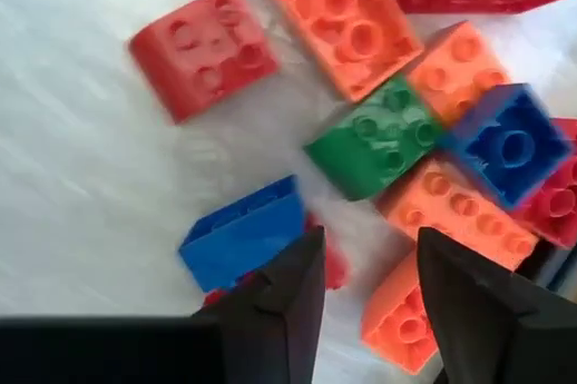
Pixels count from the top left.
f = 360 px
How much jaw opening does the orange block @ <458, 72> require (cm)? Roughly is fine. Just about 3 cm.
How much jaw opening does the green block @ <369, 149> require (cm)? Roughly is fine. Just about 3 cm.
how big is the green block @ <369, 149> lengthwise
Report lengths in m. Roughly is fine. About 0.05 m.
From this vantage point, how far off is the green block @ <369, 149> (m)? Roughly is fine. Estimated at 0.14 m.
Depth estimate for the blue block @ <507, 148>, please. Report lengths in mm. Maybe 127 mm.
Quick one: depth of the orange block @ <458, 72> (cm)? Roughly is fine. Close to 14 cm.
